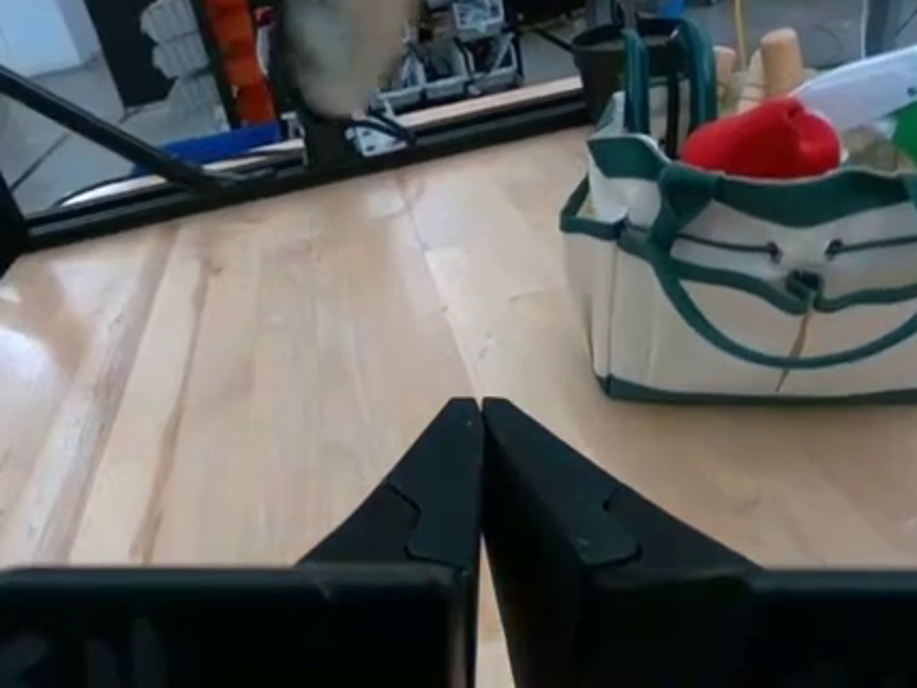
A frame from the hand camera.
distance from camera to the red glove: 11 in
